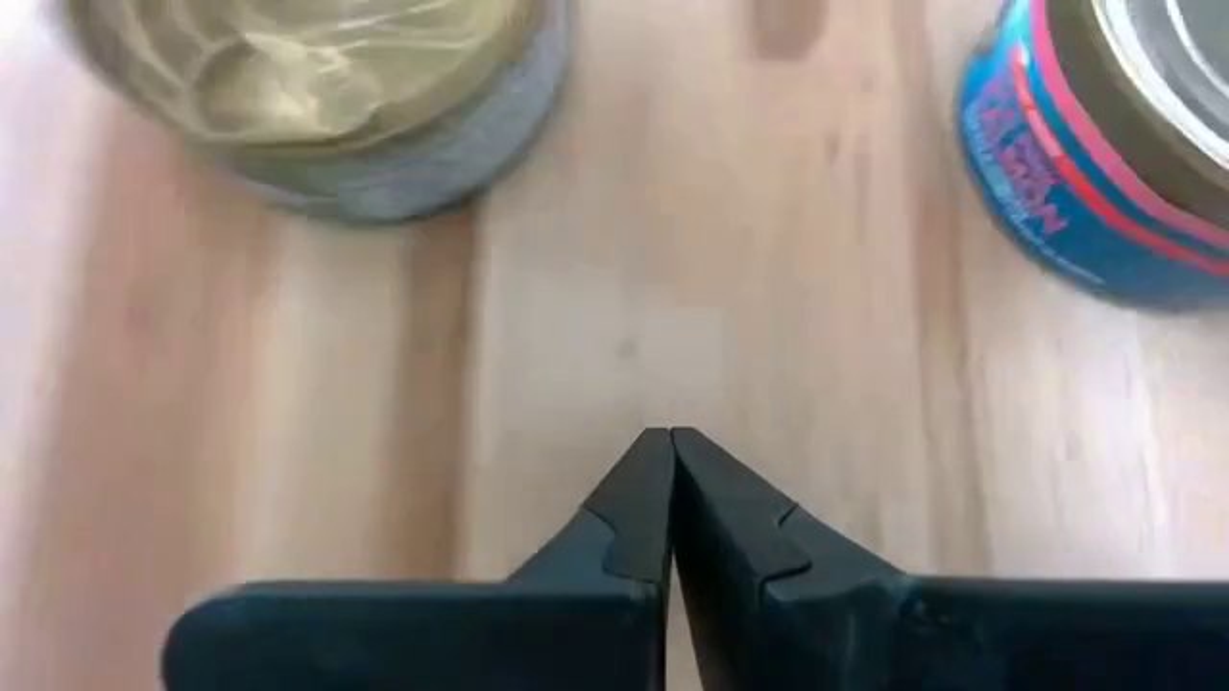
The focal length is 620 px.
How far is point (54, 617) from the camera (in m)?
0.117
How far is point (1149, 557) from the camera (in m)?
0.115
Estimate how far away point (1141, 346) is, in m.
0.123
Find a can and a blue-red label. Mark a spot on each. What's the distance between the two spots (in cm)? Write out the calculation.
Can: at (1095, 89), depth ≈ 9.1 cm
Blue-red label: at (1099, 227), depth ≈ 10.4 cm
Gap in the image plane ≈ 2.1 cm
Depth gap = 10.4 - 9.1 = 1.3 cm
Distance = √(gap in the image plane² + depth gap²) = √(2.1² + 1.3²) = 2.5 cm
